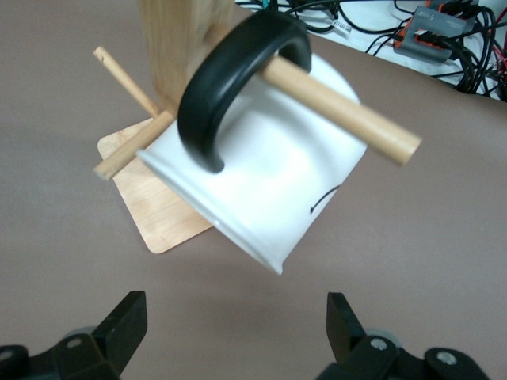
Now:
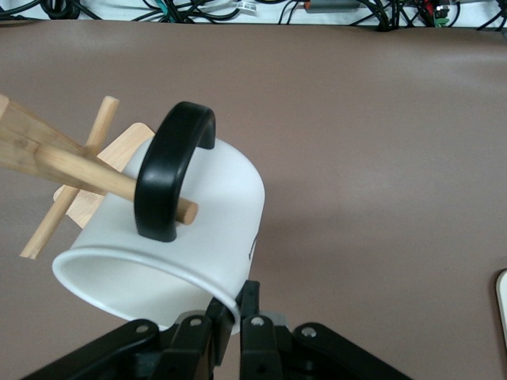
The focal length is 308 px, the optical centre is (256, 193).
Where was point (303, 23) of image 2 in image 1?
[388, 60]
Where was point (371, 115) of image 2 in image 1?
[432, 167]
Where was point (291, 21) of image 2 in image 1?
[378, 55]
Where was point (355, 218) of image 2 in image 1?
[392, 265]
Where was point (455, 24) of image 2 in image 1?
out of view
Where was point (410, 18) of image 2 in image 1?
[489, 88]
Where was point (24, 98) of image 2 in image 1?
[102, 39]
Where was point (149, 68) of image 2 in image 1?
hidden
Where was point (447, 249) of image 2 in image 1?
[477, 330]
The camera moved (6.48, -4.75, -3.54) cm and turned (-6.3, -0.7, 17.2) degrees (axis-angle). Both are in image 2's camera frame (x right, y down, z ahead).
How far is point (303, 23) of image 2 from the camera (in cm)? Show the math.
Same point in image 1: (388, 60)
Lens distortion: small
Corrected for the turn = (388, 60) rotated by (6.3, 0.7, -17.2) degrees = (347, -20)
Parallax in x = 347 - 303 = 44 px
Pixels from centre = 347 - 256 = 91 px
Depth = (focal length * move right - pixels from centre * move ahead) / parallax = (308 * 6.48 - 91 * (-3.54)) / 44 = (1995.84 - (-322.14)) / 44 = 2317.98 / 44 = 52.7 cm
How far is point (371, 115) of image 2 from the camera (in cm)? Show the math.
Same point in image 1: (432, 167)
Lens distortion: small
Corrected for the turn = (432, 167) rotated by (6.3, 0.7, -17.2) degrees = (420, 79)
Parallax in x = 420 - 371 = 49 px
Pixels from centre = 420 - 256 = 164 px
Depth = (focal length * move right - pixels from centre * move ahead) / parallax = (308 * 6.48 - 164 * (-3.54)) / 49 = (1995.84 - (-580.56)) / 49 = 2576.4 / 49 = 52.6 cm
